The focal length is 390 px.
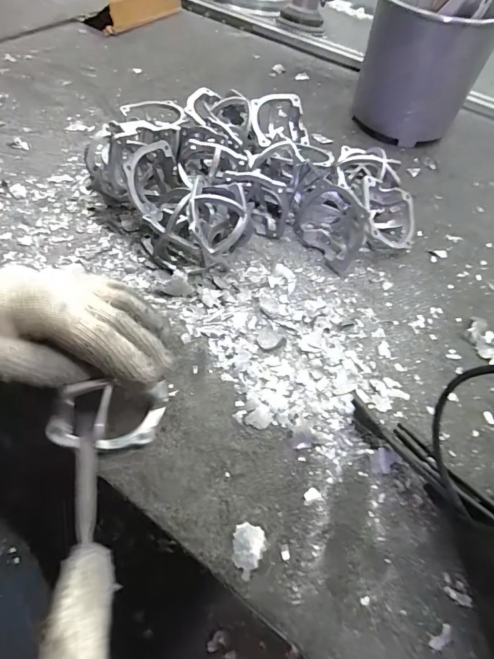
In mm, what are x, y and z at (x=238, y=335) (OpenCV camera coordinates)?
(-8, 5, 386)

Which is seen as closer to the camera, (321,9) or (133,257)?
(133,257)

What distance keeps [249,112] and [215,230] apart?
236 mm

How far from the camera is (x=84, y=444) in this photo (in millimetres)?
305

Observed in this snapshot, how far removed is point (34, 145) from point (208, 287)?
35.4 cm

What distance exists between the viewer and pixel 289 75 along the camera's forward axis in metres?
0.730

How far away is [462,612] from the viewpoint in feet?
0.916

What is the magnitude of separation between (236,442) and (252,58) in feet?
2.567

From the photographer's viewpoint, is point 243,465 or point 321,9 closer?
point 243,465

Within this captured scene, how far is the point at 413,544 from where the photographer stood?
299 millimetres

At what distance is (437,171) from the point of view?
586 mm

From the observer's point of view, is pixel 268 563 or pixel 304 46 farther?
pixel 304 46

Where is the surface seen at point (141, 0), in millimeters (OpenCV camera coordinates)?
(-224, -700, 783)

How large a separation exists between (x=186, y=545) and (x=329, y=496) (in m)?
0.110

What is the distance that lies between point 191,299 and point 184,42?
2.290 feet

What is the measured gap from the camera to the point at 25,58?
0.675 meters

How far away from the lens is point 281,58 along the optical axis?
2.514ft

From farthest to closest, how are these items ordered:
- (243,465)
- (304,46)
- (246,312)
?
(304,46), (246,312), (243,465)

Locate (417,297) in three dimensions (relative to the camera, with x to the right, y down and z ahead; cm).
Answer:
(18.9, -3.7, 43.6)

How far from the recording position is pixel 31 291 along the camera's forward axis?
0.275 meters

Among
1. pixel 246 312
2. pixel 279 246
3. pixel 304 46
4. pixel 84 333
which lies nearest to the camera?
pixel 84 333

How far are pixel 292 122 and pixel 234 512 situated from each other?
1.738ft

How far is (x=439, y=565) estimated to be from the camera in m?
0.293
